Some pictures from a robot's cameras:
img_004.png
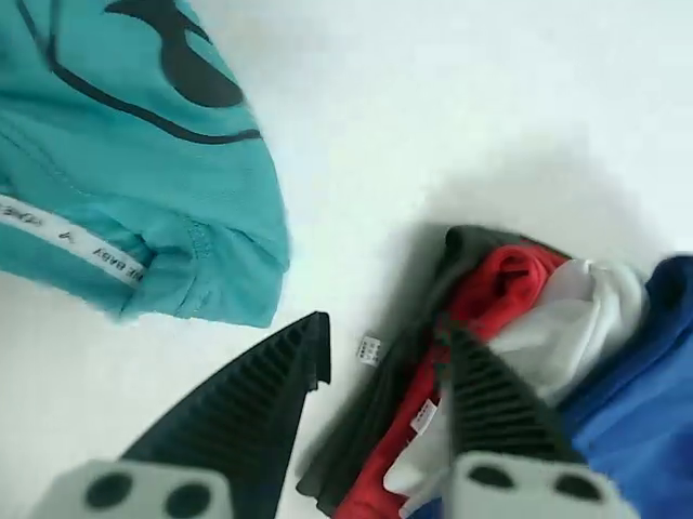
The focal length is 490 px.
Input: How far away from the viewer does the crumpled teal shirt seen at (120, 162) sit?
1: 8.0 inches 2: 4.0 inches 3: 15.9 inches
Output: 1
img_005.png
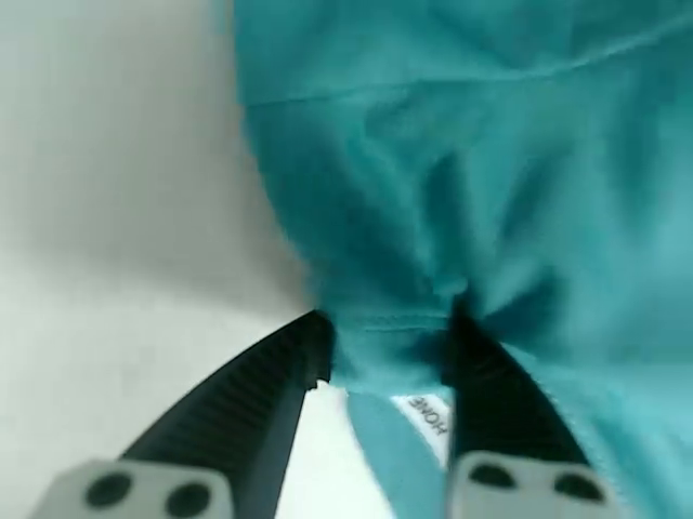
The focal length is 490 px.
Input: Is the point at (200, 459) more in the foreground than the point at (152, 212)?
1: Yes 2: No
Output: 1
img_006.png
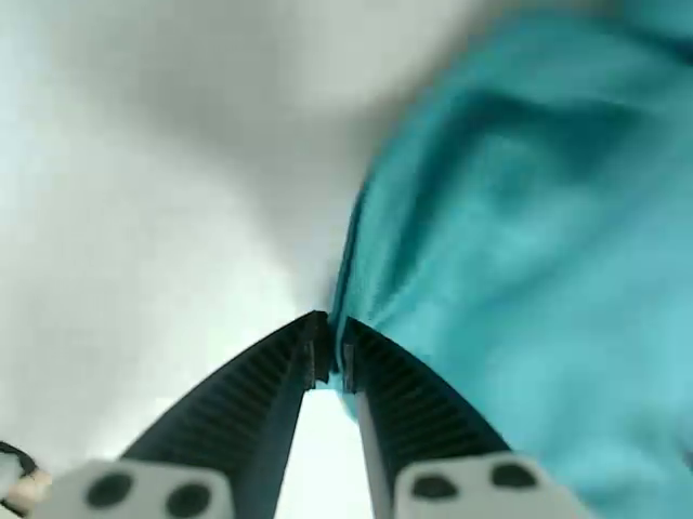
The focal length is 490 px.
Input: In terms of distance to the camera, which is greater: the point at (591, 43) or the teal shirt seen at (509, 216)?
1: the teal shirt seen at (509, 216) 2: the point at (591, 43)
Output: 1
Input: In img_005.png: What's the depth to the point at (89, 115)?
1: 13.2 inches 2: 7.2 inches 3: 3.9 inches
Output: 3
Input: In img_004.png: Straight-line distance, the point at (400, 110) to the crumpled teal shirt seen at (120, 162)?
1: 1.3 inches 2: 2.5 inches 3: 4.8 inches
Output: 3
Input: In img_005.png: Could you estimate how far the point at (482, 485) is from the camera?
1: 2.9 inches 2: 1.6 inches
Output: 1
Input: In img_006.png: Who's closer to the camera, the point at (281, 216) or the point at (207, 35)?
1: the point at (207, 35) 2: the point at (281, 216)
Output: 1
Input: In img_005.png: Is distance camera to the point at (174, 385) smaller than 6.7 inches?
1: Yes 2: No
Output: 1
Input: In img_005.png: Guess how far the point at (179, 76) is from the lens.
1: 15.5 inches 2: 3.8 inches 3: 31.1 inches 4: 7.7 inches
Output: 2
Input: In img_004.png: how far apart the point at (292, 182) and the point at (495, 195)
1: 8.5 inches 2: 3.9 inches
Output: 2
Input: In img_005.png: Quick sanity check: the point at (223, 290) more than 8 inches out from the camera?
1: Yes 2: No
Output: 2
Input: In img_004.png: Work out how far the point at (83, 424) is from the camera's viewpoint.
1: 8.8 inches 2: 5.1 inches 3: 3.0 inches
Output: 1
